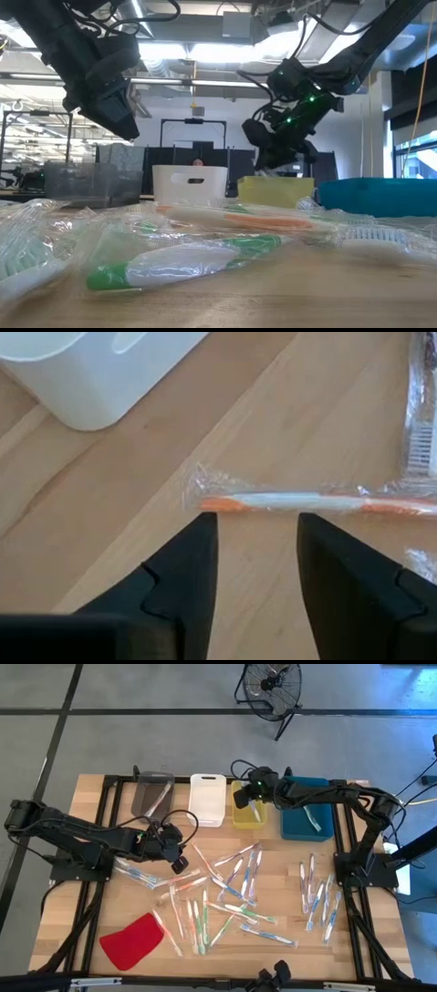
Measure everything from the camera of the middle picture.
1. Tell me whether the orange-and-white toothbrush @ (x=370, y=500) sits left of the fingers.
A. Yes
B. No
B. No
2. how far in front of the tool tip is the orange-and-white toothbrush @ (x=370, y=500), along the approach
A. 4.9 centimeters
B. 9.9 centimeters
B. 9.9 centimeters
